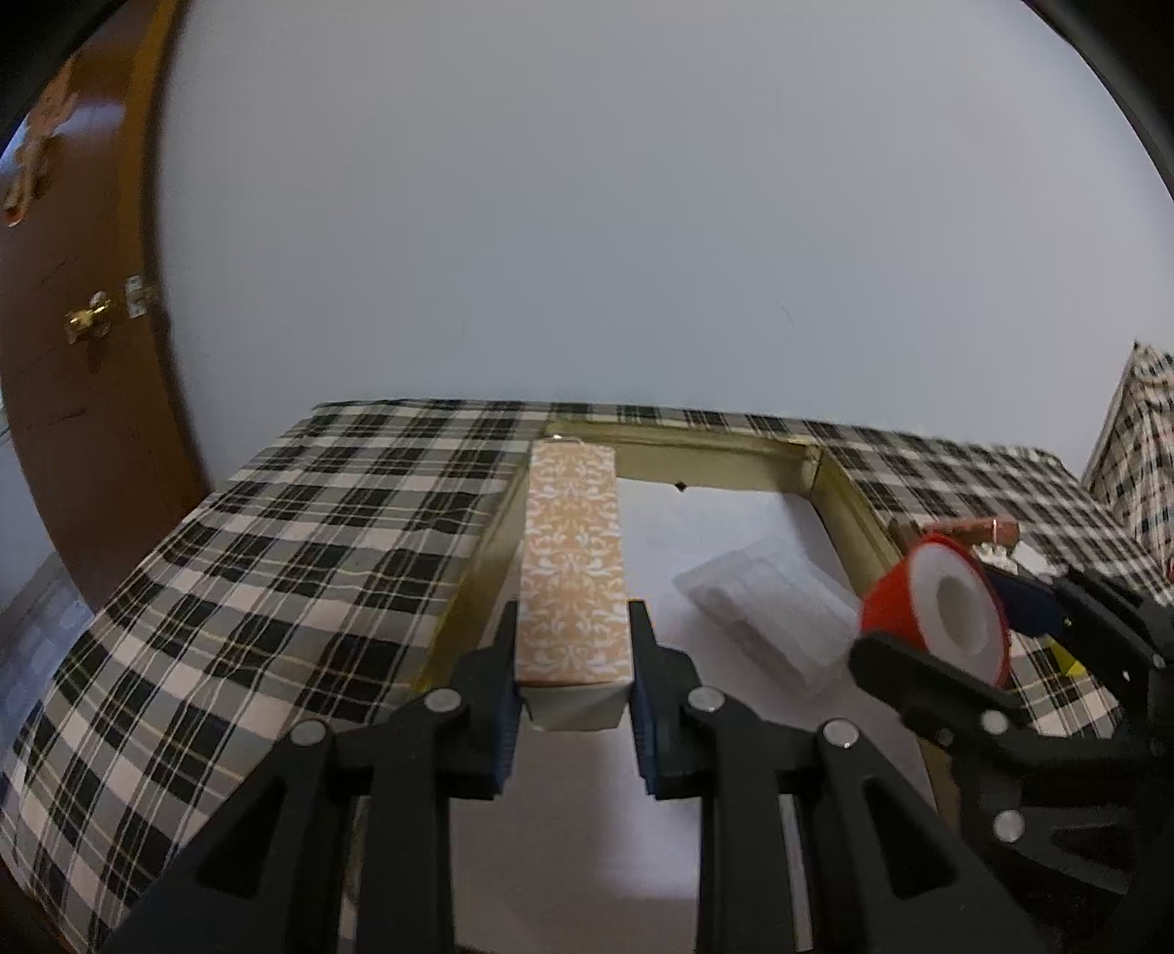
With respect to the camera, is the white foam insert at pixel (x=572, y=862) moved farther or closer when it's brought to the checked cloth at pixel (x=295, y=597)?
farther

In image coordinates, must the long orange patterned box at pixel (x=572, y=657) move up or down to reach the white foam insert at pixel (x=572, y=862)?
down

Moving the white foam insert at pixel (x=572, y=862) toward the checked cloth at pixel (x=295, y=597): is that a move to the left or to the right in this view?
left

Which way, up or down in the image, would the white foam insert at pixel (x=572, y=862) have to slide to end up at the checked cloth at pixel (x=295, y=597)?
up

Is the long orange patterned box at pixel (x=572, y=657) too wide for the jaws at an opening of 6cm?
No.

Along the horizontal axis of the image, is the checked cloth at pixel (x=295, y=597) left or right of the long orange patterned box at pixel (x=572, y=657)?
left

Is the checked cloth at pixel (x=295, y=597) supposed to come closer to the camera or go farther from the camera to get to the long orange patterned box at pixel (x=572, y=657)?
closer

